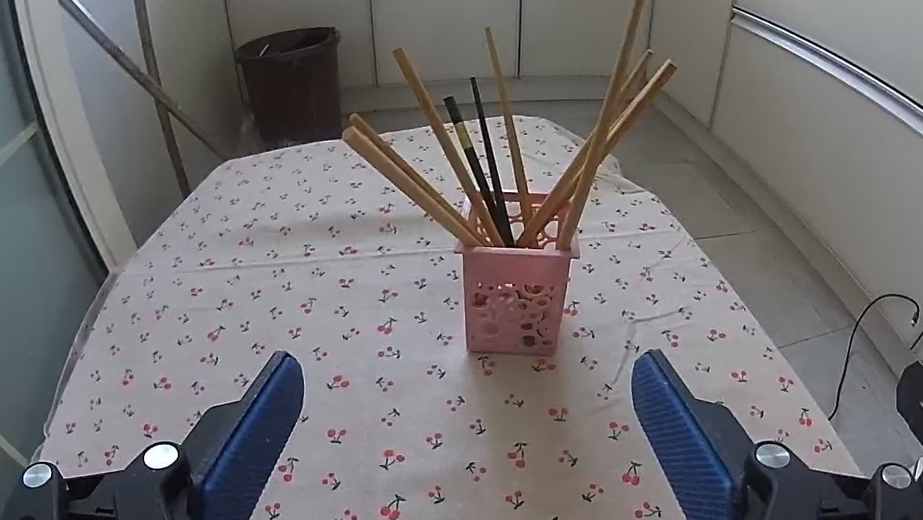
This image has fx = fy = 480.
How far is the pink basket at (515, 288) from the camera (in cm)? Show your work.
Actual size ≈ 6.9 cm
Edges: (464, 289), (568, 279)
Size in the image = √((568 - 464)² + (289 - 279)²) = 104 px
Depth = focal length · actual size / size in the image = 480 · 6.9 / 104 = 31.8 cm
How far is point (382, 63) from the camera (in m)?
1.269
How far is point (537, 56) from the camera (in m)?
1.317
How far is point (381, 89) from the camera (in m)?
1.317
